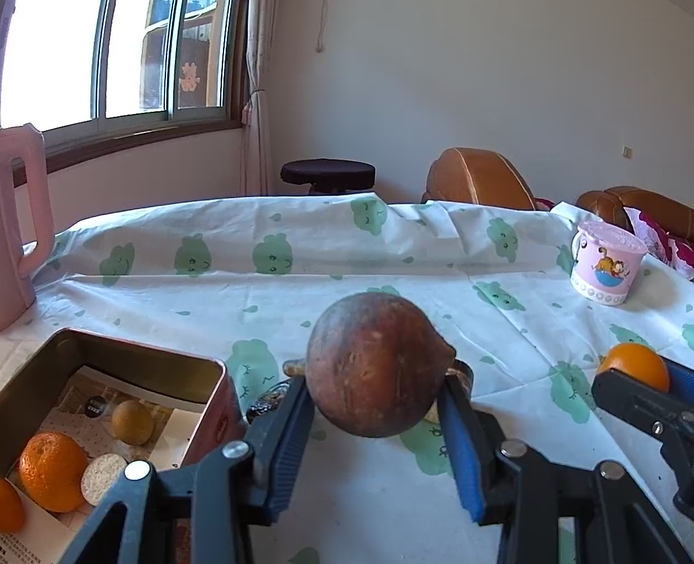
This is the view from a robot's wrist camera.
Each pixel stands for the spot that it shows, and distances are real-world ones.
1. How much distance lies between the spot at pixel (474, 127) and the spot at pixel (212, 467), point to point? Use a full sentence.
As the crow flies, the spot at pixel (474, 127) to the spot at pixel (212, 467) is 256.6 cm.
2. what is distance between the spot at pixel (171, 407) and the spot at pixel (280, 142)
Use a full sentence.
Going straight from the spot at pixel (171, 407) to the spot at pixel (280, 142) covers 251.4 cm.
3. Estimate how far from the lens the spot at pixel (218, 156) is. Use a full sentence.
The range from the camera to the spot at pixel (218, 156) is 192.0 cm.
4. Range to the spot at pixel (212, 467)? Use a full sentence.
From the viewpoint of this photo, the spot at pixel (212, 467) is 6.9 cm away.
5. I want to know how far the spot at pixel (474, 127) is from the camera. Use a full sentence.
The spot at pixel (474, 127) appears at a camera distance of 215.7 cm.
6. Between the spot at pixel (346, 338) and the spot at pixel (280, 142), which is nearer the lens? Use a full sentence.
In the comparison between the spot at pixel (280, 142) and the spot at pixel (346, 338), the closer to the camera is the spot at pixel (346, 338).
